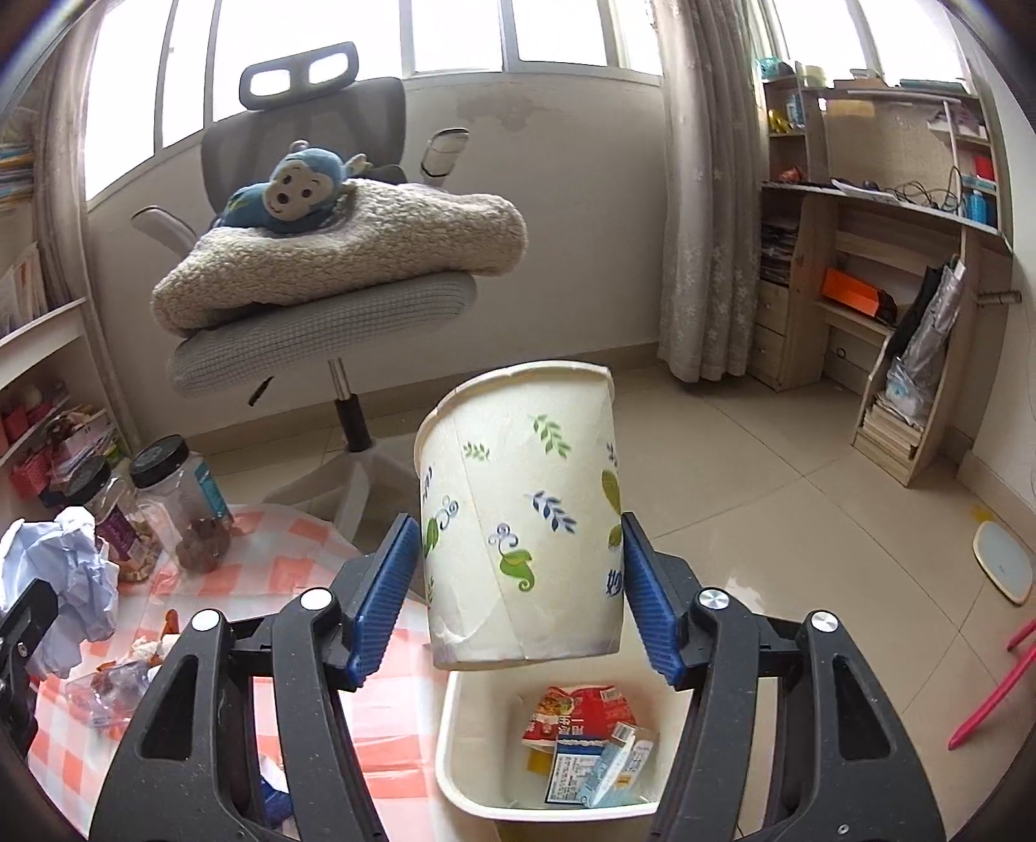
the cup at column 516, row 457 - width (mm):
55
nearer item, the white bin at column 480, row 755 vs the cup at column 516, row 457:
cup
